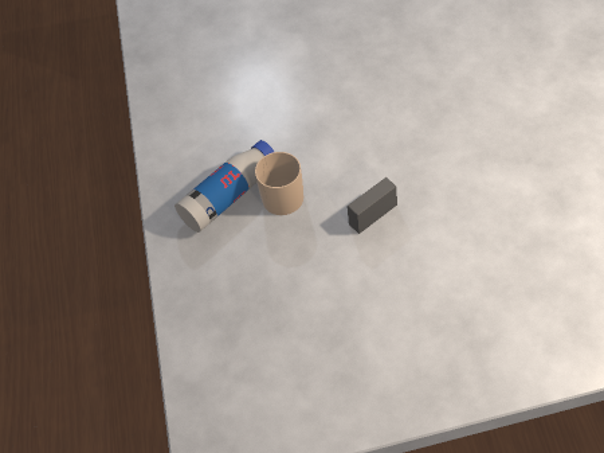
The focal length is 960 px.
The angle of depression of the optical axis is 56 deg.
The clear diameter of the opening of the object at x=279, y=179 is 49 mm.
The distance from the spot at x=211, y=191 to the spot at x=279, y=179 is 90 mm.
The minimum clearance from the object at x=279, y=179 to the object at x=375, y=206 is 62 mm.
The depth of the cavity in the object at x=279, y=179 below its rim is 50 mm.
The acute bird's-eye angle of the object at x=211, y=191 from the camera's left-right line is 46 deg.
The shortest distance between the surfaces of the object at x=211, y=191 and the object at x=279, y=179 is 7 mm.
